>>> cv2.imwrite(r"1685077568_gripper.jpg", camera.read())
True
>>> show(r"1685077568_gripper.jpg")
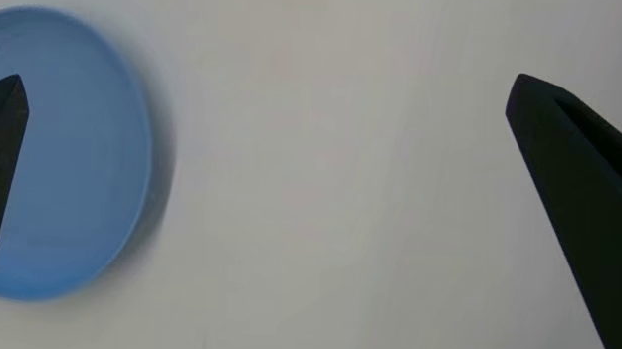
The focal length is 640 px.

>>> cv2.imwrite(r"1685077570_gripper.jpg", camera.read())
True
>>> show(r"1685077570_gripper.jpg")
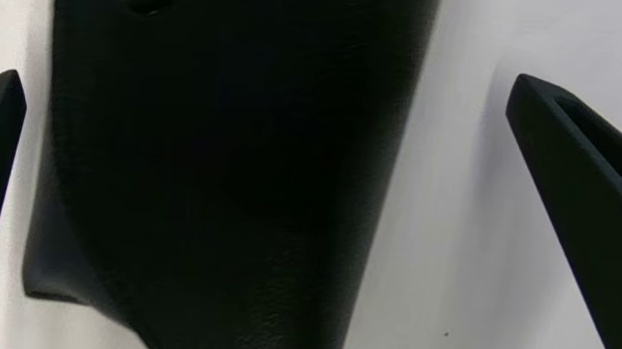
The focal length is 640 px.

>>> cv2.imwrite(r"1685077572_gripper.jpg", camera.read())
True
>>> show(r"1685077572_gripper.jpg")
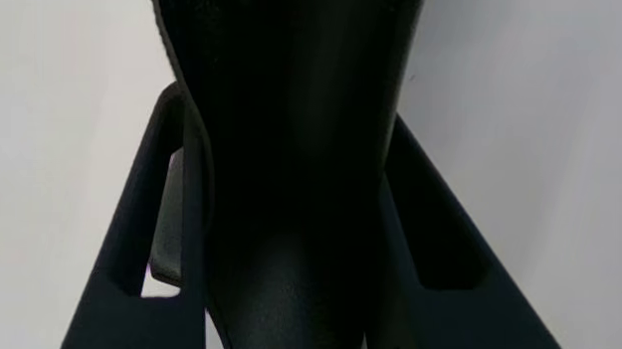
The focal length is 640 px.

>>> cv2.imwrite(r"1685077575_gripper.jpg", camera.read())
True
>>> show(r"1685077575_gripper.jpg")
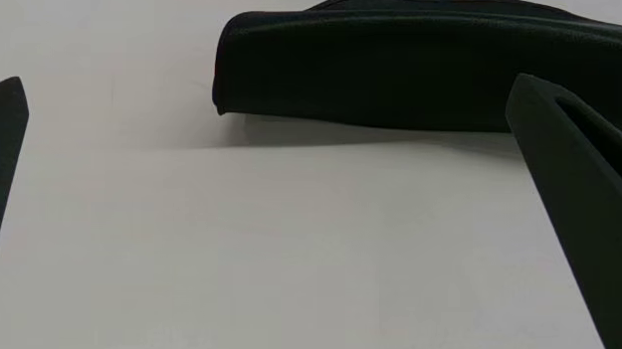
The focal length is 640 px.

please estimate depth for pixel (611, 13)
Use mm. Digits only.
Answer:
349
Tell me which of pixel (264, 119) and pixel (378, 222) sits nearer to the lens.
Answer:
pixel (378, 222)
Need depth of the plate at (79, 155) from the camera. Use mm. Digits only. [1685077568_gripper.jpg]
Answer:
433
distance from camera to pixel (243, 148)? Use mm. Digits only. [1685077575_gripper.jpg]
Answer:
279
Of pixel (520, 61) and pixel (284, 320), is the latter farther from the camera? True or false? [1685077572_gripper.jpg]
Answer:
false
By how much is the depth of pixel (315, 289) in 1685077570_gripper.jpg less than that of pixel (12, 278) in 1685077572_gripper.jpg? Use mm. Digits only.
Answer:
105
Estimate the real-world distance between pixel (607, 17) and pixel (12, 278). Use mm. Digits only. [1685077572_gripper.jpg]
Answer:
214
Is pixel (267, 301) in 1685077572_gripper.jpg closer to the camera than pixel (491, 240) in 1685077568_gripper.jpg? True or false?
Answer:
true
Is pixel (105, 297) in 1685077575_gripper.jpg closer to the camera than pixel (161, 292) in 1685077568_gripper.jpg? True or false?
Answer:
true
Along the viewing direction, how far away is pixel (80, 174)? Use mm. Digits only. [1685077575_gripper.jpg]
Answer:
266
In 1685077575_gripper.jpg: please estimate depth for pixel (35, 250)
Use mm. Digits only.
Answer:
239
